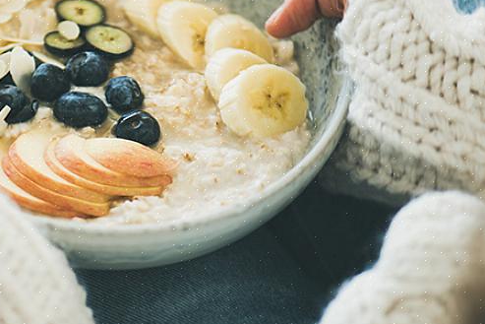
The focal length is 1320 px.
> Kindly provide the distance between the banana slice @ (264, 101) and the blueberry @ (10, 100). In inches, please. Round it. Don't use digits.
four inches
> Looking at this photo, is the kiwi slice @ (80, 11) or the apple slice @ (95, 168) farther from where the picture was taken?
the kiwi slice
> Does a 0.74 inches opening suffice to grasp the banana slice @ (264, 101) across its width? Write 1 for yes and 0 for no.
0
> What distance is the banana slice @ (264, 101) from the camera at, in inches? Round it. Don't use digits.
nineteen inches
